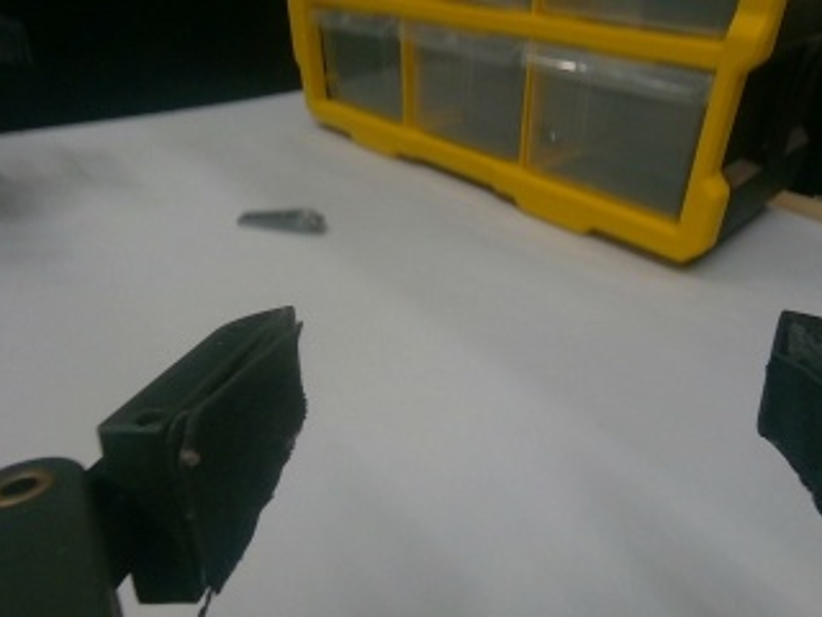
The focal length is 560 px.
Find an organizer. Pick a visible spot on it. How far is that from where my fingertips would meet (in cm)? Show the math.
Where the fingertips would meet: pixel (518, 340), depth ≈ 11.2 cm
Organizer: pixel (568, 98), depth ≈ 33.6 cm
Forward = object depth − fingertip depth = 33.6 − 11.2 = 22.4 cm
Right of the fingertips ≈ 4.8 cm
Down from the fingertips ≈ -13.2 cm
Straight-line distance = √(forward² + right² + down²) = √(22.4² + 4.8² + (-13.2)²) = 26.4 cm
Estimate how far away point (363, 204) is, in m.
0.39
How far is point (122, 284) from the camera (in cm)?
29.4
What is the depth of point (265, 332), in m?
0.08
